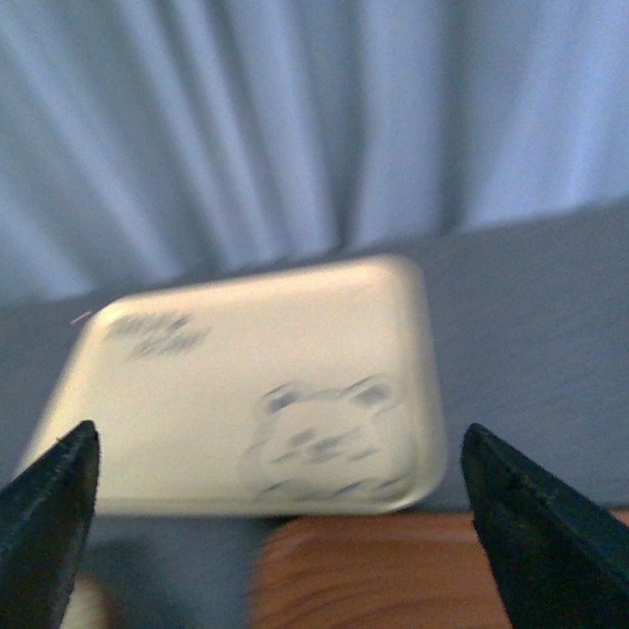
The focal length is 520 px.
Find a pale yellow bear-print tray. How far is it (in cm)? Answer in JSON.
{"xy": [274, 393], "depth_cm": 39.1}
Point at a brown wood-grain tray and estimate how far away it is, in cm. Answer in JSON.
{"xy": [397, 570], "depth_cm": 27.9}
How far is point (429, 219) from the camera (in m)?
0.47
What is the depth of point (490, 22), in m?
0.34
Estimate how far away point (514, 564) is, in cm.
8.3
